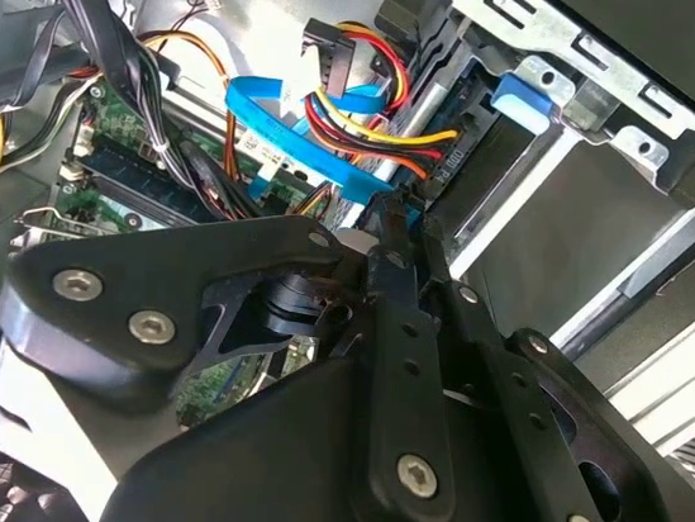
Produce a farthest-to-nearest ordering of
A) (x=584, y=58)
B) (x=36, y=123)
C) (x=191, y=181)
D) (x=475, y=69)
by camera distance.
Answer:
(x=36, y=123)
(x=191, y=181)
(x=475, y=69)
(x=584, y=58)

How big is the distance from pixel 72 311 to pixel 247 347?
0.042m

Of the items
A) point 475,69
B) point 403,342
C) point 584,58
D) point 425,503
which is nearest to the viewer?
point 425,503

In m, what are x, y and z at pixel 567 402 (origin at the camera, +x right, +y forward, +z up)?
(0.046, 0.103, -0.030)

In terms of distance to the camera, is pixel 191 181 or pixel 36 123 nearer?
pixel 191 181

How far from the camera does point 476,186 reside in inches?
6.24

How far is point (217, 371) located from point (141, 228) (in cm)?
13.3

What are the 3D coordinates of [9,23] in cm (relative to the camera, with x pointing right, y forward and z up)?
(-13.4, 20.1, 9.4)

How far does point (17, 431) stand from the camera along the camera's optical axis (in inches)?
2.92

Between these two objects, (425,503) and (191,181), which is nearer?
(425,503)

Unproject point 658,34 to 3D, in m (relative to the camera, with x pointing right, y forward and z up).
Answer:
(0.071, 0.111, 0.052)

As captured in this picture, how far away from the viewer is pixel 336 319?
0.366 feet

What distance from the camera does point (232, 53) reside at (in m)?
0.288

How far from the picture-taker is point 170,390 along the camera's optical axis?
0.232 feet

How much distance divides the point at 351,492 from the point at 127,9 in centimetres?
24.9

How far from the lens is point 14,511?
31.4 centimetres

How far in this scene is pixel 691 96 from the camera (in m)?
0.117

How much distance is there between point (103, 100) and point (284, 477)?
0.296 metres

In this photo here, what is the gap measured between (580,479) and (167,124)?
22.8 cm

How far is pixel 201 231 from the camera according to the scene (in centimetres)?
9.5

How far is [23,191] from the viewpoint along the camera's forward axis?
0.327 m

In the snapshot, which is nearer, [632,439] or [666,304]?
[632,439]

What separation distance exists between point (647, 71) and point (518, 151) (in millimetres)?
40
